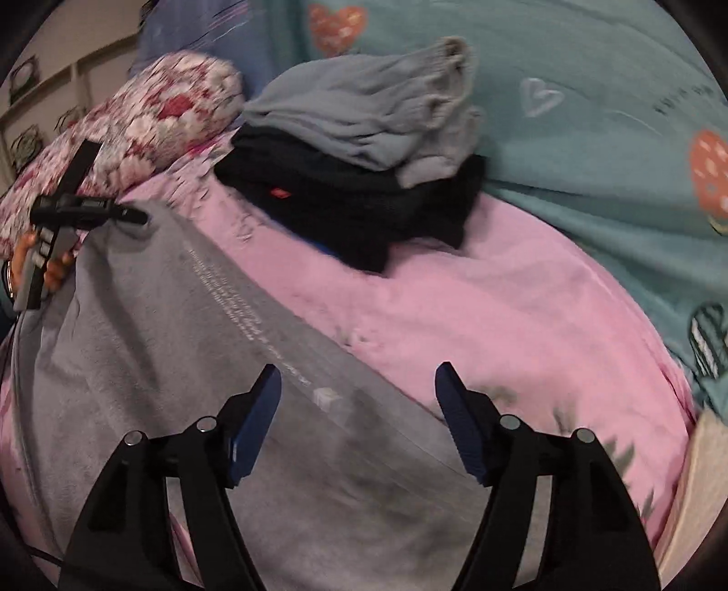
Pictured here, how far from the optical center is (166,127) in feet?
1.199

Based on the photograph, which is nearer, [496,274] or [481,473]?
[481,473]

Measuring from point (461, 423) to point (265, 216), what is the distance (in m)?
0.255

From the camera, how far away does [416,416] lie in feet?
0.527

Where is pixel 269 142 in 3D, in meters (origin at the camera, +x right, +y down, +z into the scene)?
(-0.082, -0.140, 0.218)

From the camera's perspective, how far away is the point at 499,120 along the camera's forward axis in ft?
0.804

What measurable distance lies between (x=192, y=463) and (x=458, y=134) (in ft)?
0.819

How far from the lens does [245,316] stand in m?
0.197

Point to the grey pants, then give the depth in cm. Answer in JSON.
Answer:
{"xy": [181, 387], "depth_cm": 14.5}

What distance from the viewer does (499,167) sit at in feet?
0.893

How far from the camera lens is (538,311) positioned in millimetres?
201

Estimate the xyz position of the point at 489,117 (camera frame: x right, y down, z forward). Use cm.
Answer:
(14.9, -20.6, 25.1)

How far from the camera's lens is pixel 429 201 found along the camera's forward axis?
213 mm

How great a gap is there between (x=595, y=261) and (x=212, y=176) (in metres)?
0.482

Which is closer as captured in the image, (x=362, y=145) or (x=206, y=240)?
(x=362, y=145)

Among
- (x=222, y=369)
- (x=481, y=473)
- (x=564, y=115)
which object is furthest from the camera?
(x=564, y=115)

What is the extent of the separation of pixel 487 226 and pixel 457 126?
112 mm

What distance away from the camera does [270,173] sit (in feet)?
0.785
